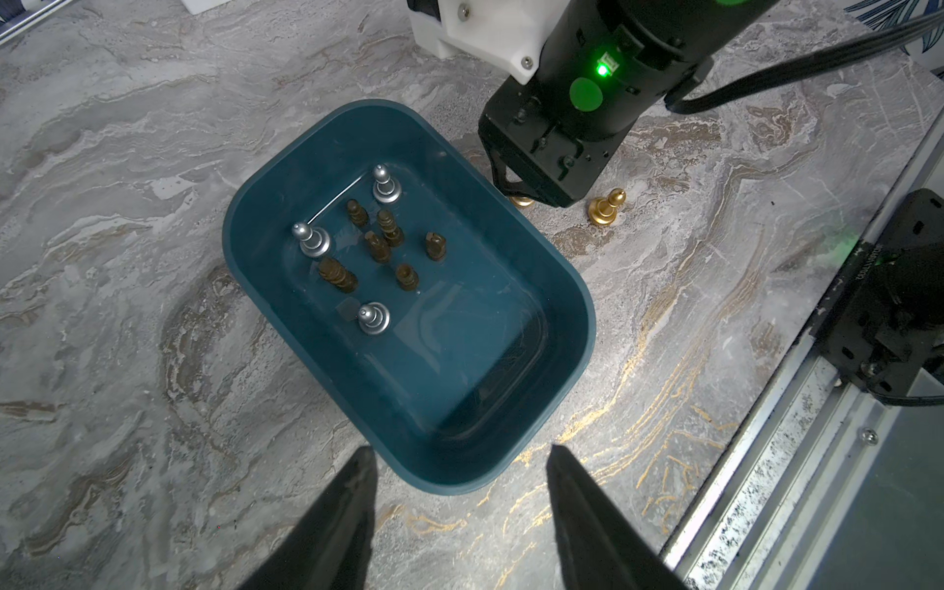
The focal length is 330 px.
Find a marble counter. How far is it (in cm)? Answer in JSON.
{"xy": [128, 357], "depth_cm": 25.6}
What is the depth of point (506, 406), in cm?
25.1
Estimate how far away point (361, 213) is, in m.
0.274
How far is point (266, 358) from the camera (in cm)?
26.0
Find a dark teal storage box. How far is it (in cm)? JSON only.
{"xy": [459, 357], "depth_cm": 26.4}
